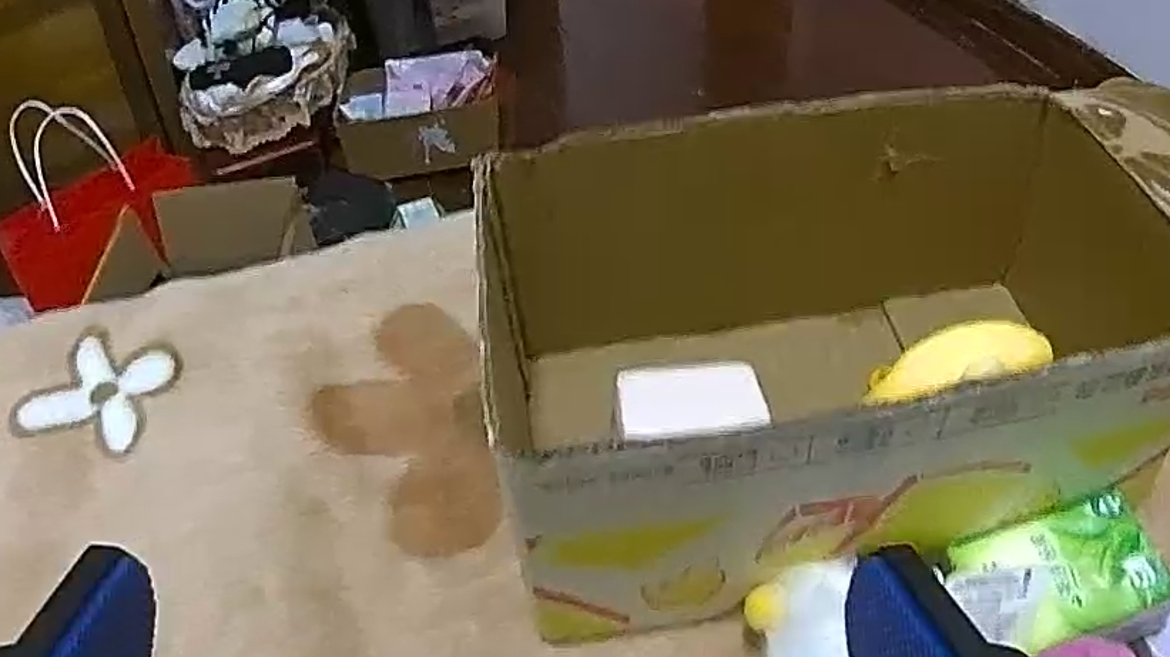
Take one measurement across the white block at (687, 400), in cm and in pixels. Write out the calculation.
Real span ≈ 5.2 cm
Edge pixels: (615, 406), (763, 394)
Span in pixels = sqrt((763 - 615)^2 + (406 - 394)^2) = 148 px
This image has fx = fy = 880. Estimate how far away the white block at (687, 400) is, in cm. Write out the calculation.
Depth = focal length * real span / span in pixels = 880 * 5.2 / 148 = 30.9 cm
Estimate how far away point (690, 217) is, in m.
0.343
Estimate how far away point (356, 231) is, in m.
1.063
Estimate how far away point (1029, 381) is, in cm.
20.9
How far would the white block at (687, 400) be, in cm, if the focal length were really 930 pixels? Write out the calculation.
Depth = focal length * real span / span in pixels = 930 * 5.2 / 148 = 32.7 cm
